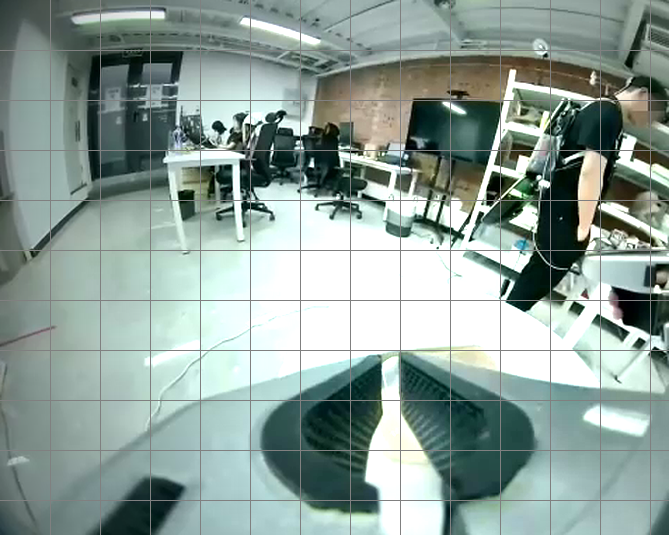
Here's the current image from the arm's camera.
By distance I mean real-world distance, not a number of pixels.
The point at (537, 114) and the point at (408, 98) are 2.00 metres apart.
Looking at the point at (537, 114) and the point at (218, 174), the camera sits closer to the point at (537, 114).
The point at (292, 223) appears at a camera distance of 2.38 metres.
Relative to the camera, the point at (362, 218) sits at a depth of 2.76 metres.
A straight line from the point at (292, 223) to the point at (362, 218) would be 0.94 metres long.
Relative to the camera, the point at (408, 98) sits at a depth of 2.53 metres.
